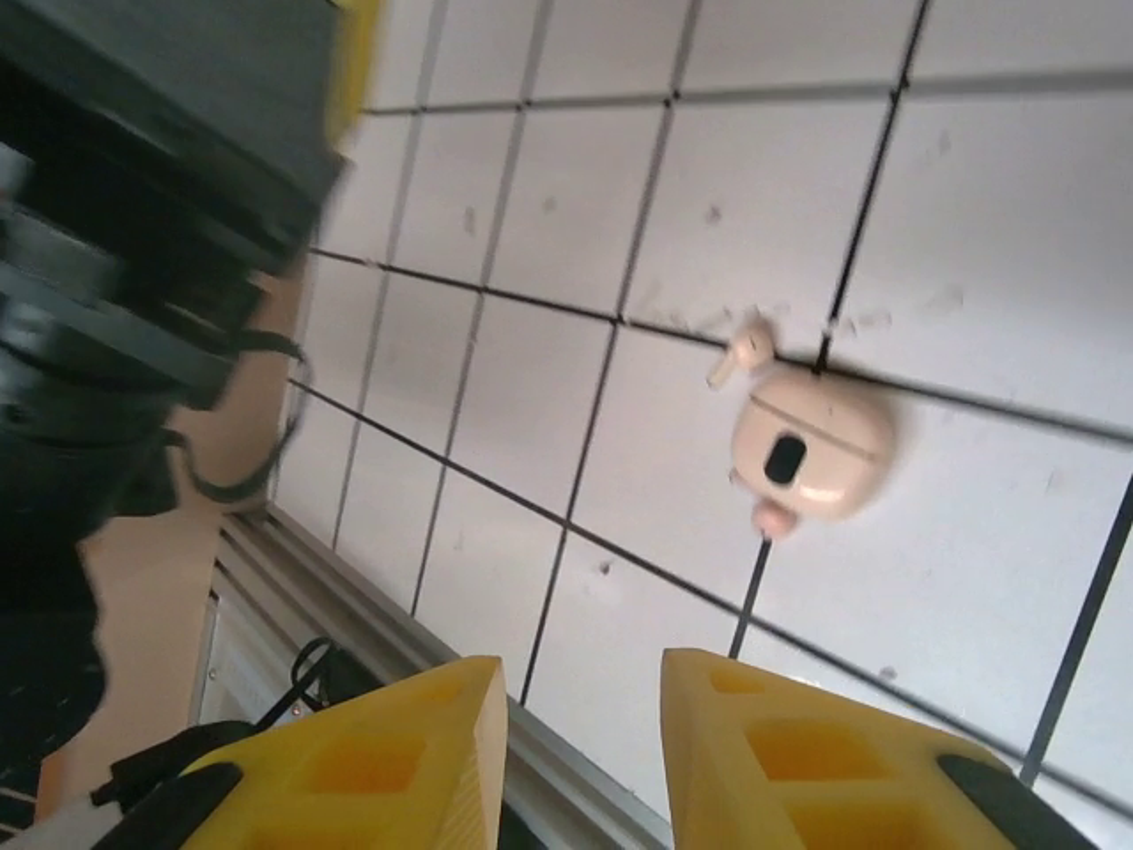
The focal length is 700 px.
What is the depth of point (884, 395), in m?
0.24
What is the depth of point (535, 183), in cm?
36.6
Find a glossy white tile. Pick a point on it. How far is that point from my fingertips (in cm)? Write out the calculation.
Where the fingertips would meet: pixel (581, 690), depth ≈ 9.3 cm
Glossy white tile: pixel (585, 160), depth ≈ 34.3 cm
Ahead = object depth − fingertip depth = 34.3 − 9.3 = 25.0 cm
Right of the fingertips ≈ 0.7 cm
Down from the fingertips ≈ -16.8 cm
Straight-line distance = √(ahead² + right² + down²) = √(25.0² + 0.7² + (-16.8)²) = 30.1 cm
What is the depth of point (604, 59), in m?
0.34
